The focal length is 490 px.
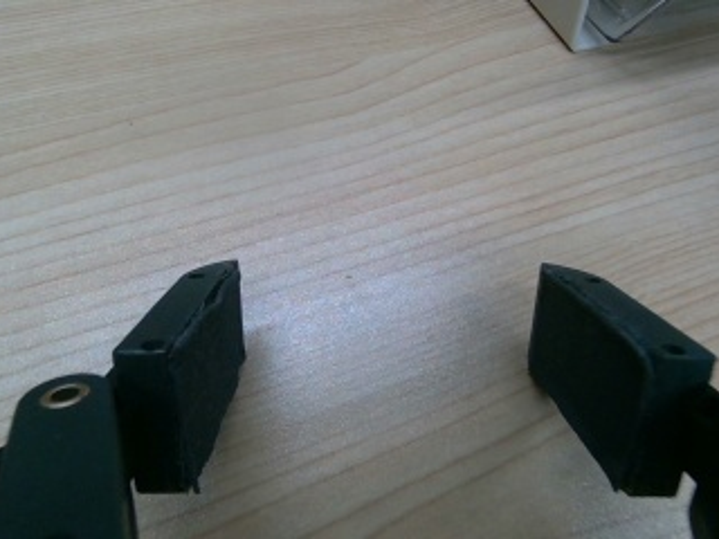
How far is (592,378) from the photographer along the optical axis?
7.2 centimetres

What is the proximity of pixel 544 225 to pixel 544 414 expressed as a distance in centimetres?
4.9

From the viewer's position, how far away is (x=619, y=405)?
0.067m

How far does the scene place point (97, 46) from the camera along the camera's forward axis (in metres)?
0.157

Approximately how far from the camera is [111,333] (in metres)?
0.109

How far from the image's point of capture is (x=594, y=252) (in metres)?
0.125

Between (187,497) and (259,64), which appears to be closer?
(187,497)

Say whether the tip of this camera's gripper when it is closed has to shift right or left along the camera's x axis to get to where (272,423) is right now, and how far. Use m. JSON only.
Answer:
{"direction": "left", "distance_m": 0.024}

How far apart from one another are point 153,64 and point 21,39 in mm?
48

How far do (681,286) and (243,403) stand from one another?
0.354 ft

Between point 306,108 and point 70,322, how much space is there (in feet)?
0.286

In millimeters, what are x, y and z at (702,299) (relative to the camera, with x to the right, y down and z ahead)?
(82, 7, 120)

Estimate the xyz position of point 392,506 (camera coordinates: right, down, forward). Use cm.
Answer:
(0.6, 4.6, 9.5)

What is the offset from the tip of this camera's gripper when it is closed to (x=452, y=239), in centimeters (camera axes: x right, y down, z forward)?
(1.8, -1.5, 1.2)

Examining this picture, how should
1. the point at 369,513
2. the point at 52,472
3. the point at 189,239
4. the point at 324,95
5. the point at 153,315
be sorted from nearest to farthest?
the point at 52,472, the point at 153,315, the point at 369,513, the point at 189,239, the point at 324,95

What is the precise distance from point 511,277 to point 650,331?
5.5cm

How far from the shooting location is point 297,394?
105 mm

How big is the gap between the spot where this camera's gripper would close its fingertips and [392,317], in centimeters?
0.4

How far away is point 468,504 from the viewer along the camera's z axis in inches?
3.75

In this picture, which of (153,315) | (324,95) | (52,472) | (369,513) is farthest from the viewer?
(324,95)

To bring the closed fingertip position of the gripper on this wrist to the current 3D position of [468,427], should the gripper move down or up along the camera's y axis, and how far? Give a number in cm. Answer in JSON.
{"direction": "down", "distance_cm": 2.6}

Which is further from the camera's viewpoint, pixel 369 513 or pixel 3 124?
pixel 3 124

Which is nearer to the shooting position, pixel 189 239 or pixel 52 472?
pixel 52 472

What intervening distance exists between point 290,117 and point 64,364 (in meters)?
0.089

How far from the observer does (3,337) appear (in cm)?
10.8

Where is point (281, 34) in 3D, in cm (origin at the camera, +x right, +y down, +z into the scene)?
(-2.6, -7.9, 16.3)

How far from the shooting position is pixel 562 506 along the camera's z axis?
3.76 inches
